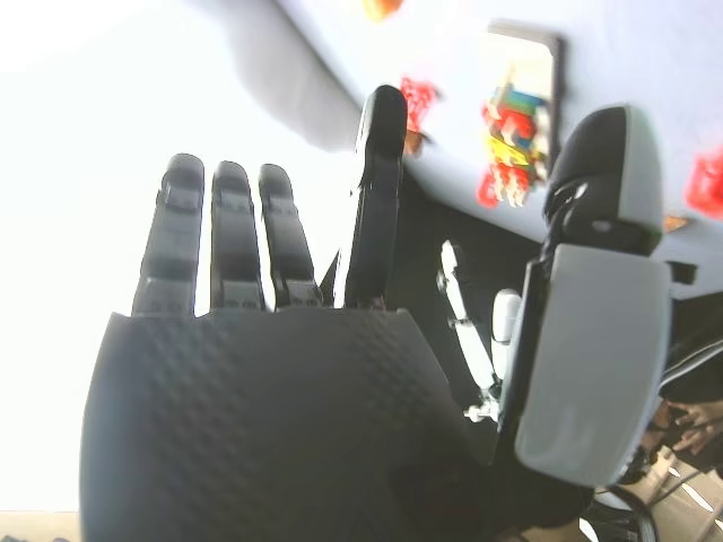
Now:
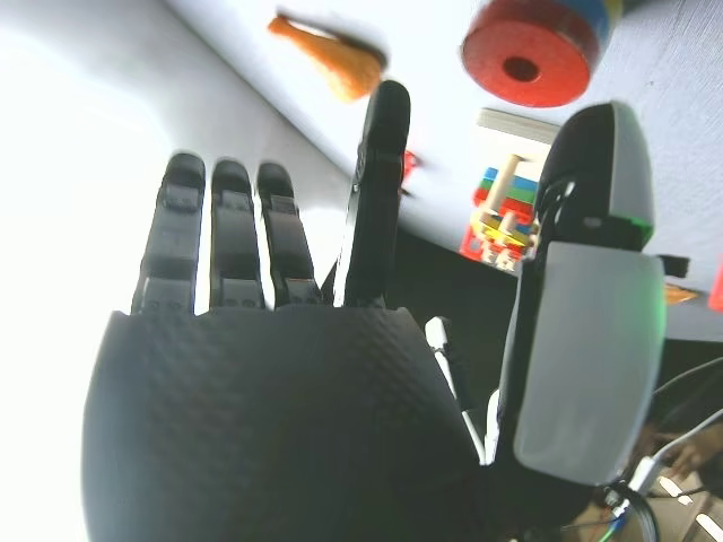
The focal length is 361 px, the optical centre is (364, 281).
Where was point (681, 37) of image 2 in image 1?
out of view
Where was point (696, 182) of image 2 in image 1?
[667, 83]
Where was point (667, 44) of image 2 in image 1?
out of view
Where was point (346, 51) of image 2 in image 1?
out of view
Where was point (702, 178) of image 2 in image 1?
[670, 78]
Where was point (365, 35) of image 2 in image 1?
out of view
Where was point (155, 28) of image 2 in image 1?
out of view
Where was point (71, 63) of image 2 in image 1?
out of view
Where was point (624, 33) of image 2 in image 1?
out of view
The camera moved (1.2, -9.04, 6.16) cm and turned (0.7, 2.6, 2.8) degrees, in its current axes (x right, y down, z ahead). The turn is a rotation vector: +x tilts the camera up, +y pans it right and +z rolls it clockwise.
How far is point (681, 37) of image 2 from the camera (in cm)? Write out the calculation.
Same point in image 1: out of view, so can't triangulate
Depth by eye ≈ 11.5 cm
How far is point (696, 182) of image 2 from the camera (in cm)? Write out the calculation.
Same point in image 1: (667, 83)
Lens distortion: too large to triangulate
Depth by eye ≈ 18.4 cm
